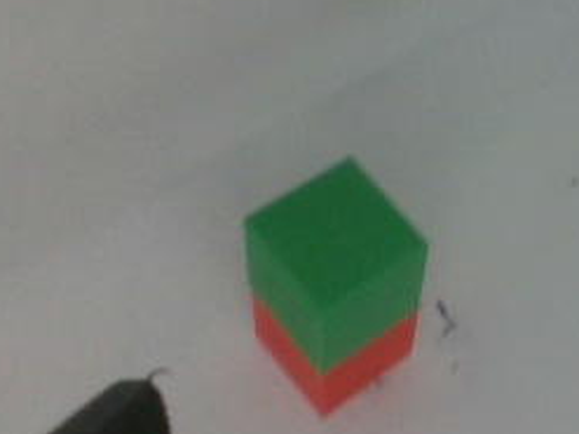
[request] I'd like to know how much farther pixel (566, 163) is than the red cube at (334, 360) from where the camera is. Answer in cm. Just the number.
[reply] 11.8
[request] I'd like to know how much farther pixel (455, 163) is than the green cube at (334, 245) from where the camera is. Answer in cm. Just the number.
[reply] 14.8
[request] I'd like to know how much farther pixel (141, 160) is than pixel (41, 407) from where the camera is. Answer in cm. Just the number.
[reply] 7.8
[request] what depth is pixel (101, 256) at
Answer in cm. Just the number.
[reply] 53.0
[request] Find the real distance, not the image one, between pixel (566, 163) and the red cube at (334, 360). Answer in cm. Just the number.
[reply] 19.4
[request] How far is pixel (219, 24) from where the picture was taken, in cm? Just the number.
[reply] 61.6
[request] Give me the depth of pixel (556, 26). Answer in cm. Just the number.
[reply] 60.4
